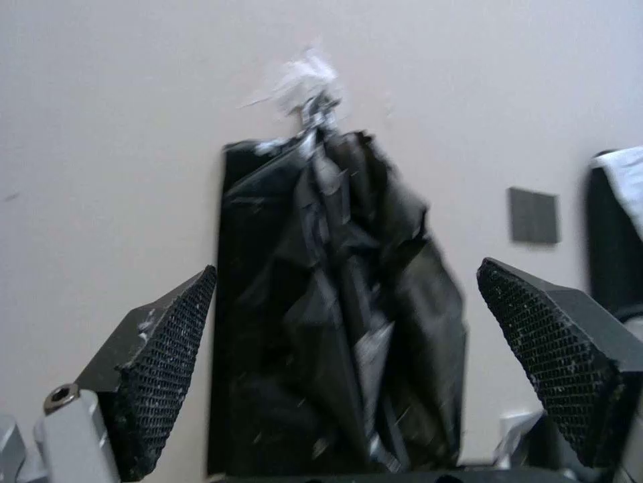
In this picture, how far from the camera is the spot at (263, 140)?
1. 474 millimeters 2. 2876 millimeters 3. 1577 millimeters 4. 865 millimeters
1
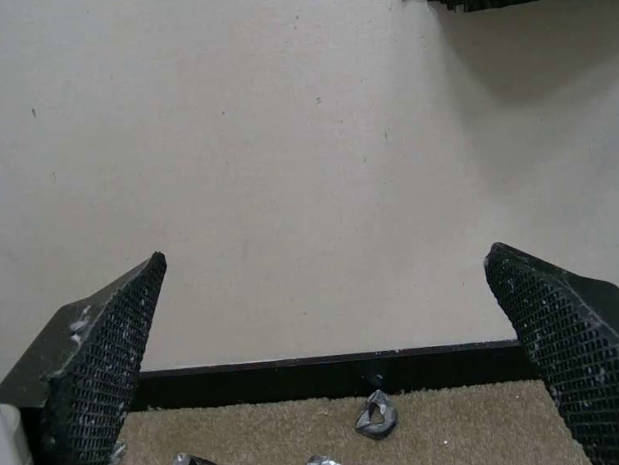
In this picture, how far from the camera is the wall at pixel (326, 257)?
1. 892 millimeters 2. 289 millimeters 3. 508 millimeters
3
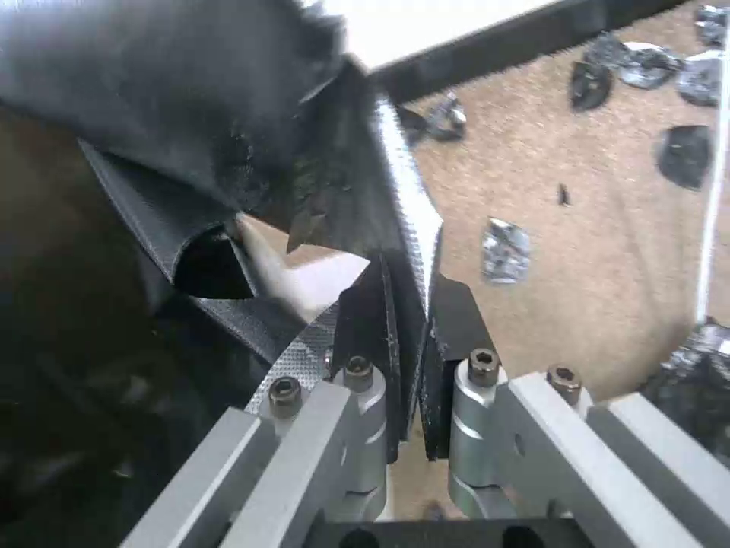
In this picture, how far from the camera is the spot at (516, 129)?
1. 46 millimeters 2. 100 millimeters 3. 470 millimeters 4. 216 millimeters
3
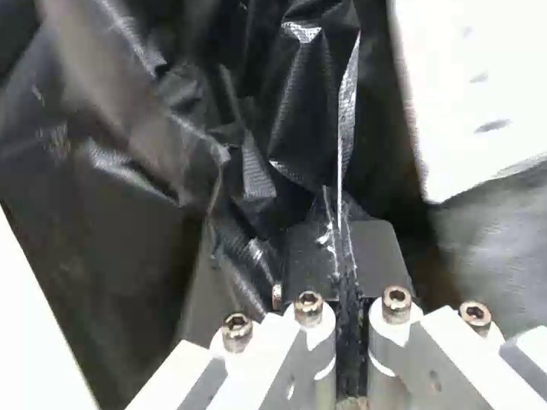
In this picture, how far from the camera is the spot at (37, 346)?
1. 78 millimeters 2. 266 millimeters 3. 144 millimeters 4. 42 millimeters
2
